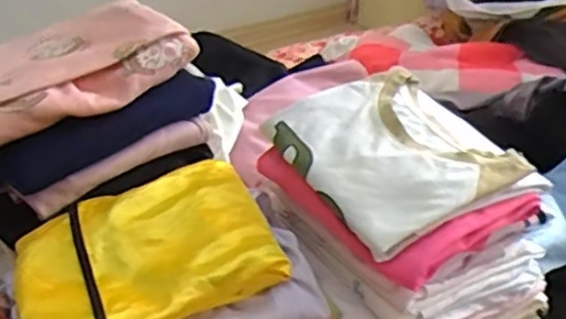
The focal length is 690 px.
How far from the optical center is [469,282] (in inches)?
24.79

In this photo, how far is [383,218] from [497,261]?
140mm

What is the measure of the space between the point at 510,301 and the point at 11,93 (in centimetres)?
53.4

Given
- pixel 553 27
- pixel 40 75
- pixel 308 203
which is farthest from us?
pixel 553 27

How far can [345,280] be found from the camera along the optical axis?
656 mm

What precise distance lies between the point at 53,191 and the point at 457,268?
41.1 cm

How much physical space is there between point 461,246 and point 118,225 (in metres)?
0.306

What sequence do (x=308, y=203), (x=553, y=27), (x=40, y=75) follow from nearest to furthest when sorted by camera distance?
(x=308, y=203), (x=40, y=75), (x=553, y=27)

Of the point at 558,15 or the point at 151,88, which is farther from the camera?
the point at 558,15

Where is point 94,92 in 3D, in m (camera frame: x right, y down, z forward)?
(-0.201, -0.072, 0.735)

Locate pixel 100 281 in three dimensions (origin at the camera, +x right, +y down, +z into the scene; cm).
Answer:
(-16.0, 10.7, 59.6)

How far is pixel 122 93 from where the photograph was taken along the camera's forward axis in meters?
0.734

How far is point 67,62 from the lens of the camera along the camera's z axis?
0.723m

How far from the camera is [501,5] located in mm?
1301

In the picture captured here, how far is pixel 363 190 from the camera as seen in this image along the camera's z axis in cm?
60.0

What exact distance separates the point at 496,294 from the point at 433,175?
147mm

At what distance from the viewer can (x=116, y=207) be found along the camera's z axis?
2.101ft

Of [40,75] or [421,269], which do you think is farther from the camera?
[40,75]

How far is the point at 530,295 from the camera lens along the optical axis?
26.96 inches

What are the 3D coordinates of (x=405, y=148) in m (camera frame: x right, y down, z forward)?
(0.114, -0.010, 0.639)

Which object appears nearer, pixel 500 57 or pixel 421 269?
pixel 421 269

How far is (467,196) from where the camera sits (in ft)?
1.927

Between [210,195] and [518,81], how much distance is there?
78.3 centimetres
